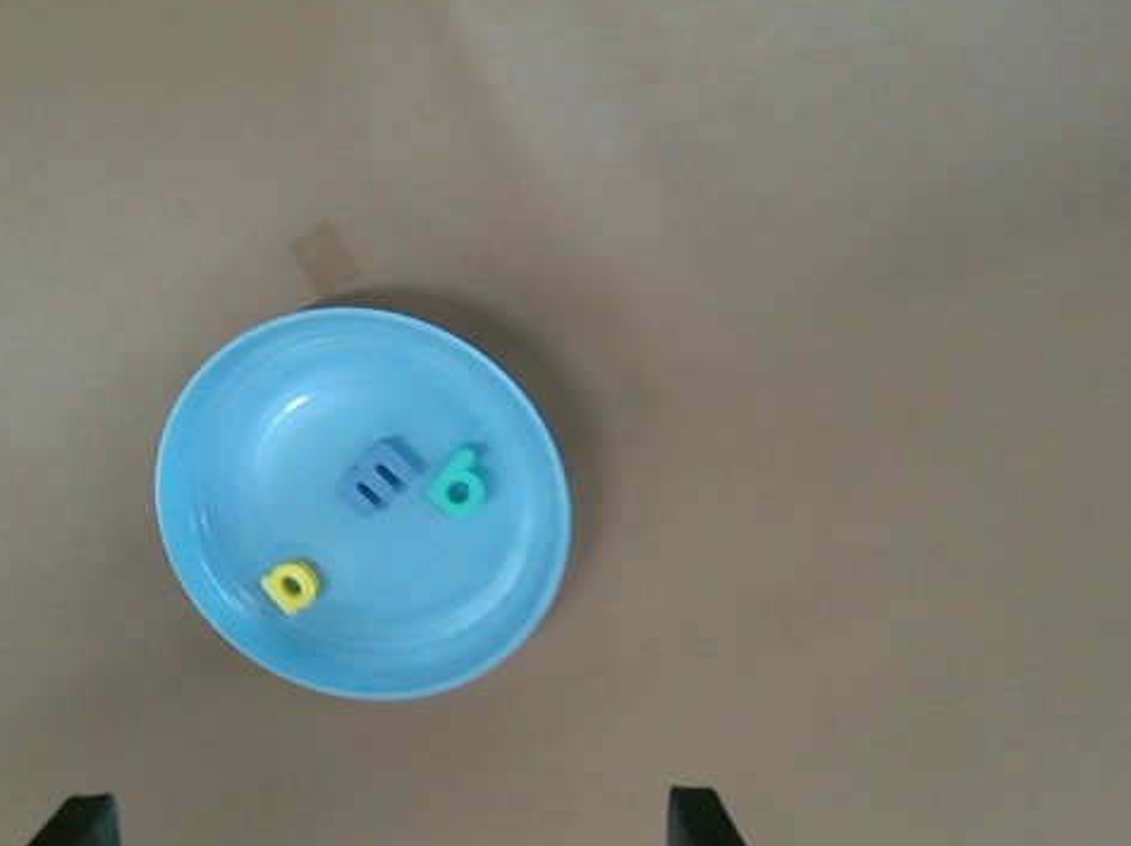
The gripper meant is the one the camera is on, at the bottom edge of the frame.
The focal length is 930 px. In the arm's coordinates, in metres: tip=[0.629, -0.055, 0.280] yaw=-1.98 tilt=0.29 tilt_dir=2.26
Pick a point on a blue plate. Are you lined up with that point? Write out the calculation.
Blue plate: pixel (350, 448)
Spot straight below the gripper: (510, 400)
Offset right in the image: about -0.078 m
Offset up in the image: about -0.031 m
Image right, in the arm's axes = (cos(yaw), sin(yaw)) = (cos(-1.98), sin(-1.98)) = (-0.398, -0.917)
Image up, in the arm's axes = (-sin(yaw), cos(yaw)) = (0.917, -0.398)
Move = offset right * image right + offset up * image up = -0.078 * (-0.398, -0.917) + (-0.031) * (0.917, -0.398) = (0.003, 0.084) m
Target = tip + move = (0.629, -0.055) + (0.003, 0.084) = (0.632, 0.029) m
Distance to move = sqrt(0.003^2 + 0.084^2) = 0.084 m
Lined up (within 0.02 m)? 0.084 >= 0.02, so no
